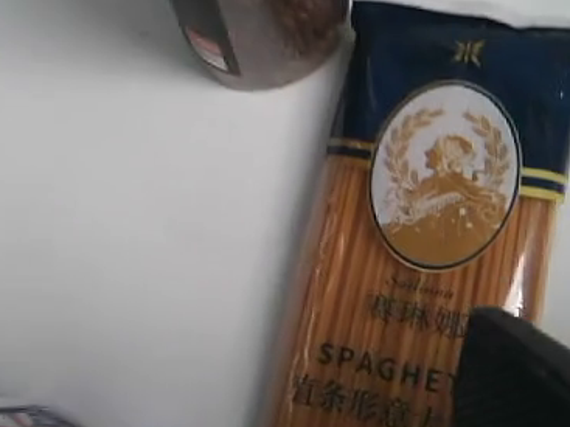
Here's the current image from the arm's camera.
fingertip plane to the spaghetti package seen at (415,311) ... 13.2 cm
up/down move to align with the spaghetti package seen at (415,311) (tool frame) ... down: 6.0 cm
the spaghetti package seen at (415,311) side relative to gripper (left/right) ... right
